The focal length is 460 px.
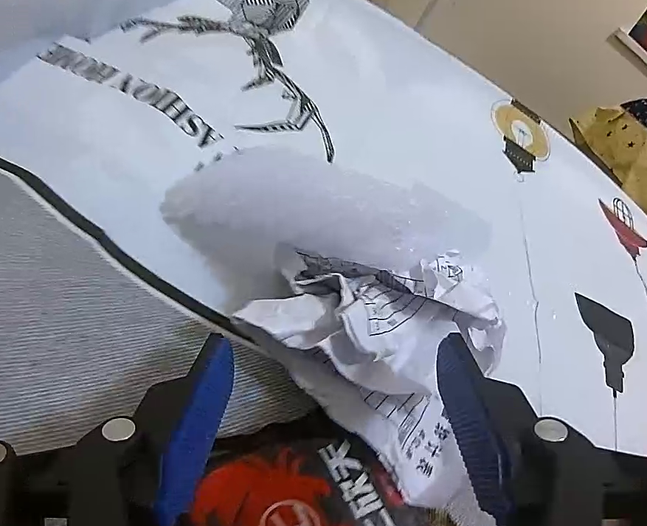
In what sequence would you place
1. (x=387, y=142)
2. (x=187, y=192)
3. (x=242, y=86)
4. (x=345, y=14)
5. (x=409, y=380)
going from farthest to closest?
(x=345, y=14), (x=387, y=142), (x=242, y=86), (x=187, y=192), (x=409, y=380)

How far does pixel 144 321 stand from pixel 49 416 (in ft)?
0.141

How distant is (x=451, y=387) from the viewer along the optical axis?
10.4cm

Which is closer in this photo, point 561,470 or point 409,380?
point 561,470

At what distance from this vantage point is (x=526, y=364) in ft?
0.638

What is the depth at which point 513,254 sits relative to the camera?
245 millimetres

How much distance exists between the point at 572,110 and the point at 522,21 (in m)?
0.359

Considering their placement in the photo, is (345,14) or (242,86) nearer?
(242,86)

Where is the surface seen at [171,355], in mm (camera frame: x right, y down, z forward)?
(-45, 28, 129)

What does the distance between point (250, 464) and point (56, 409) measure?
5.5cm

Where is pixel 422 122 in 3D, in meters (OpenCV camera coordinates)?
(0.067, -0.094, 0.291)

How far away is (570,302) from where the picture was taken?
0.792 feet

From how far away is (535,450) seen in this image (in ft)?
0.231

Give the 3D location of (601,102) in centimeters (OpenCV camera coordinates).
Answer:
(93.5, -52.3, 125.2)

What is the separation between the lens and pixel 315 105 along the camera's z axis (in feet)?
0.816

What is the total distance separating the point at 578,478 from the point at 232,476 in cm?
8.6

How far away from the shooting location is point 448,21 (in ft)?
3.962

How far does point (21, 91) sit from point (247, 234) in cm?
12.2

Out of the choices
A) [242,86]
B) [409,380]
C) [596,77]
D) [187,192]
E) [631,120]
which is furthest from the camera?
[596,77]

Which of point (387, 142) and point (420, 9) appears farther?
point (420, 9)

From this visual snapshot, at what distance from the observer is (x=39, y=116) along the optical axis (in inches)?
6.02

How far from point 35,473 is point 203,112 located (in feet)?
0.564

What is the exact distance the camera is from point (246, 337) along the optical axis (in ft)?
0.472
